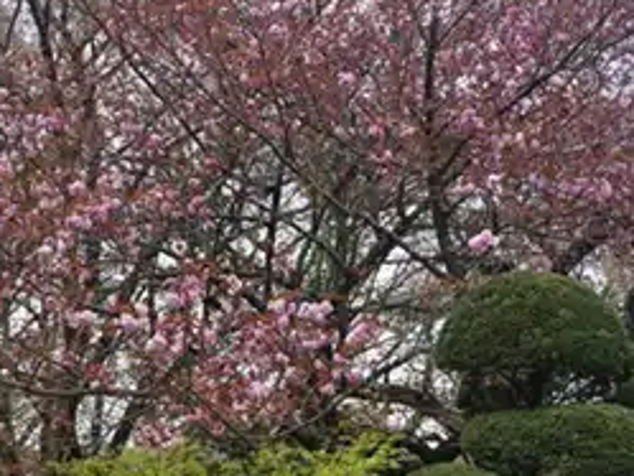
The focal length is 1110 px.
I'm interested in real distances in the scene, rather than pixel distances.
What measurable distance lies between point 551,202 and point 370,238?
1.53 metres

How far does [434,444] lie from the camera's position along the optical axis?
6412mm

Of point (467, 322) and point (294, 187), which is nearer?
point (467, 322)

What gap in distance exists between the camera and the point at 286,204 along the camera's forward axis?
716 centimetres

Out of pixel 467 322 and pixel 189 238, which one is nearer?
pixel 467 322

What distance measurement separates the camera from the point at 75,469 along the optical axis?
4330 millimetres

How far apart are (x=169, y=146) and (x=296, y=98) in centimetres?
114

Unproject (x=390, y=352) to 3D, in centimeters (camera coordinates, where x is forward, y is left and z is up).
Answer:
(671, -45, -69)

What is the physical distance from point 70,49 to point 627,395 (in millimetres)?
3887

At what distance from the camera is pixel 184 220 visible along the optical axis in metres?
6.35

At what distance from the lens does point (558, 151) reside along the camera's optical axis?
574cm

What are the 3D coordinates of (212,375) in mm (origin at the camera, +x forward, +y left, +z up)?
(5166, 482, -635)

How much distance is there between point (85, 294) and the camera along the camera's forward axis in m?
5.54

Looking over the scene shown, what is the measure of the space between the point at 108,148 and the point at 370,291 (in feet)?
6.27

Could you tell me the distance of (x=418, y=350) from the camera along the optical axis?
6505mm

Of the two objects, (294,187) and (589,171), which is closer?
(589,171)

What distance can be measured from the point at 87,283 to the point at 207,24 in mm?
1485

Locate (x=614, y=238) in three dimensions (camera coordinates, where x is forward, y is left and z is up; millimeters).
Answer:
(6310, -1702, 1)

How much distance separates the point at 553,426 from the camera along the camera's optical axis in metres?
4.99

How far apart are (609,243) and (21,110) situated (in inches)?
135

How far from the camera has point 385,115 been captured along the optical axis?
5.82 meters
